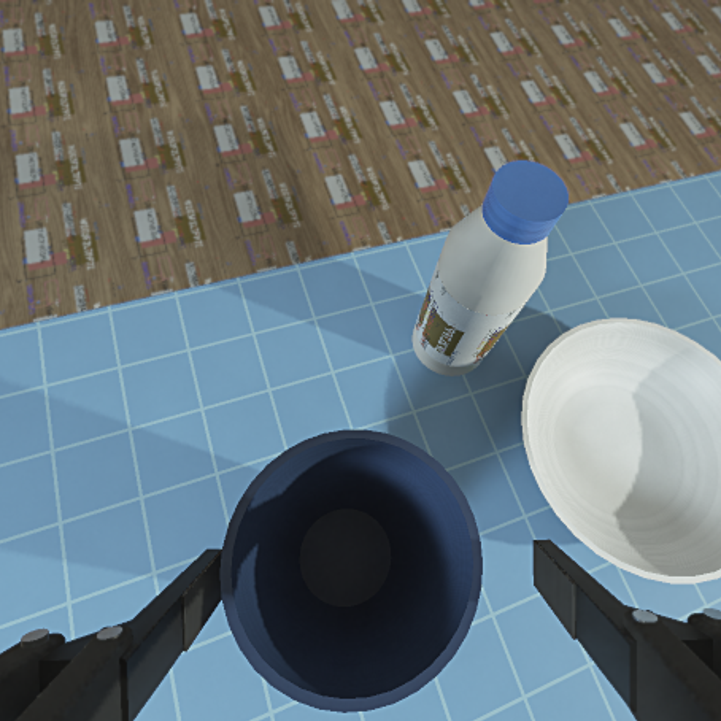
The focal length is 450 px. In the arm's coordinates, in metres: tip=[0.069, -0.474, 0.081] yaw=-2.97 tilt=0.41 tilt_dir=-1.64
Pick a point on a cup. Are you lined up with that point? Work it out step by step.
Cup: pixel (351, 570)
Going straight down, the gripper lands at: (362, 562)
Error right in the image ≈ -0.006 m
Error up in the image ≈ -0.004 m
Image right, in the arm's axes = (cos(yaw), sin(yaw)) = (cos(-2.97), sin(-2.97)) = (-0.985, -0.171)
Image up, in the arm's axes = (-sin(yaw), cos(yaw)) = (0.171, -0.985)
Move = error right × image right + error up × image up = -0.006 × (-0.985, -0.171) + (-0.004) × (0.171, -0.985) = (0.005, 0.005) m
Target = tip + move = (0.069, -0.474) + (0.005, 0.005) = (0.074, -0.469) m
Distance to move = √(0.005² + 0.005²) = 0.007 m
Lined up (within 0.02 m)? 0.007 < 0.02, so yes
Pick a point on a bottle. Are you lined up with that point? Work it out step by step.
Bottle: pixel (488, 267)
Going straight down, the gripper lands at: (362, 562)
Error right in the image ≈ 0.048 m
Error up in the image ≈ 0.114 m
Image right, in the arm's axes = (cos(yaw), sin(yaw)) = (cos(-2.97), sin(-2.97)) = (-0.985, -0.171)
Image up, in the arm's axes = (-sin(yaw), cos(yaw)) = (0.171, -0.985)
Move = error right × image right + error up × image up = 0.048 × (-0.985, -0.171) + 0.114 × (0.171, -0.985) = (-0.028, -0.120) m
Target = tip + move = (0.069, -0.474) + (-0.028, -0.120) = (0.041, -0.594) m
Distance to move = √((-0.028)² + (-0.120)²) = 0.123 m
Lined up (within 0.02 m)? 0.123 ≥ 0.02, so no
